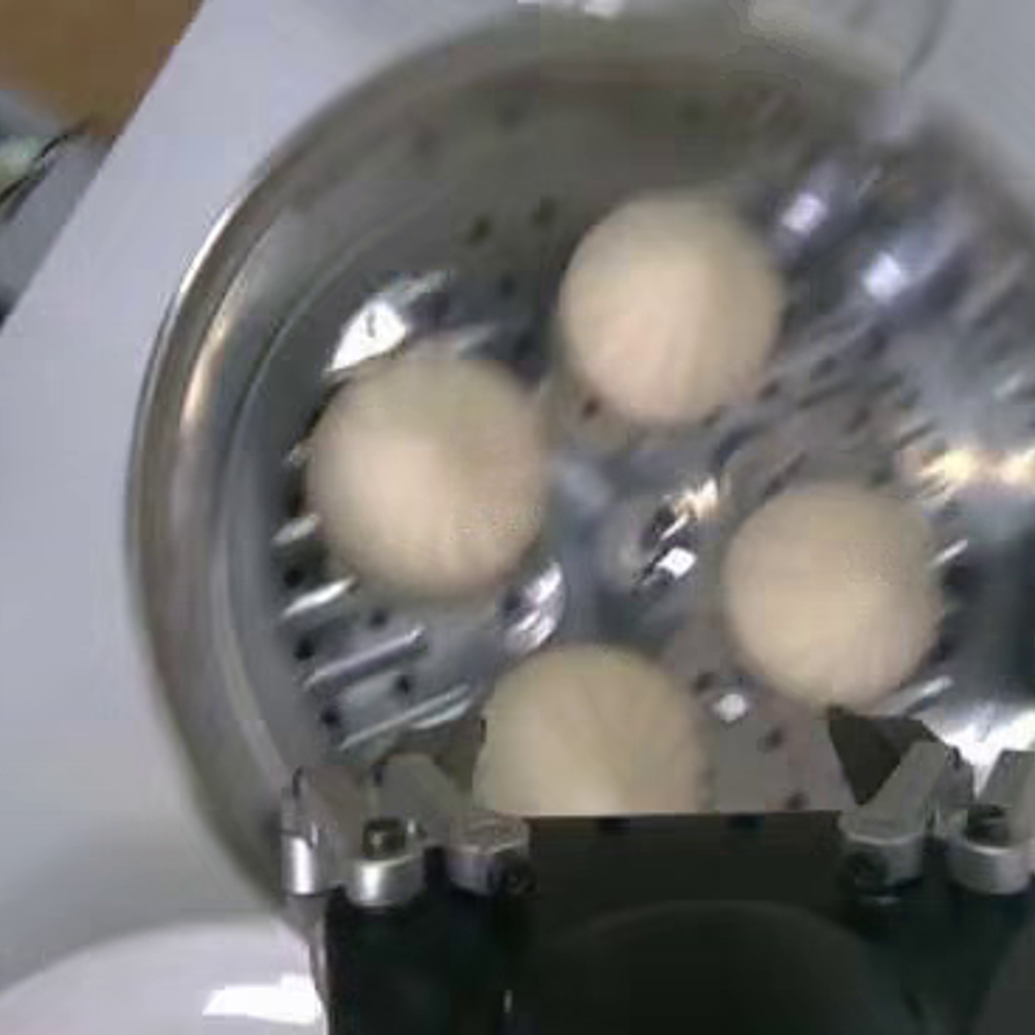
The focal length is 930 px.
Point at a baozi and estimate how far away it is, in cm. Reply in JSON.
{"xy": [673, 305], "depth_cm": 29.0}
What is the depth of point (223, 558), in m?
0.286
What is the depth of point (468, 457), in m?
0.269
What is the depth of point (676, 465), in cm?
32.8
